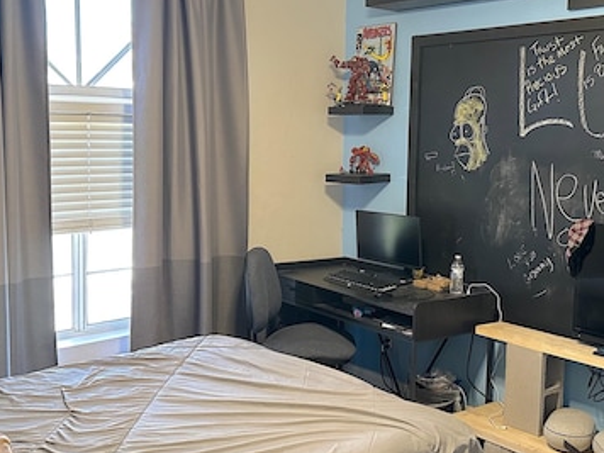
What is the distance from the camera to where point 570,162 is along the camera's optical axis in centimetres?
331

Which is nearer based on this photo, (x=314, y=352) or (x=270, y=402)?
(x=270, y=402)

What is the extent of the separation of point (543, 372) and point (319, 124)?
194 cm

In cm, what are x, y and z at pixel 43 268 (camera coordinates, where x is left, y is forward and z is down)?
(113, 333, 18)

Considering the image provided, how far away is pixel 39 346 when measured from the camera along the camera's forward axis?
334cm

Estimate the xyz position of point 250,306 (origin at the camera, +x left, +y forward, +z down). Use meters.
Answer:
(0.26, 3.79, 0.40)

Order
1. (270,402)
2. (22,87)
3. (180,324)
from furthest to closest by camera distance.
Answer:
(180,324)
(22,87)
(270,402)

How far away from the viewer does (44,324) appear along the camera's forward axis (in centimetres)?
335

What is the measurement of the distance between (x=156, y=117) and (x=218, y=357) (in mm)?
1334

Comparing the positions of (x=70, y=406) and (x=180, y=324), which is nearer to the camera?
(x=70, y=406)

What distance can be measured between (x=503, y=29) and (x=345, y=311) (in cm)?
159

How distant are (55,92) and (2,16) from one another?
47cm

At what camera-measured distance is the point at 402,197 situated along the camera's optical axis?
4.16 m

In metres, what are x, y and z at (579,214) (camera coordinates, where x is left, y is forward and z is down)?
(-1.24, 3.29, -0.05)

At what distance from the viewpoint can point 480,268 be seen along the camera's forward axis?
372 cm

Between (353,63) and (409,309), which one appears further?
(353,63)

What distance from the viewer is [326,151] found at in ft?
14.5

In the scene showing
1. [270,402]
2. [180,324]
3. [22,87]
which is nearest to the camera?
[270,402]

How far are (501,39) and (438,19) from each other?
443 mm

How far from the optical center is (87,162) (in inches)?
142

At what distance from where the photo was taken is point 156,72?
140 inches

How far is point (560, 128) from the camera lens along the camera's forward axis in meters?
3.33

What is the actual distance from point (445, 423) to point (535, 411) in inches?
44.5
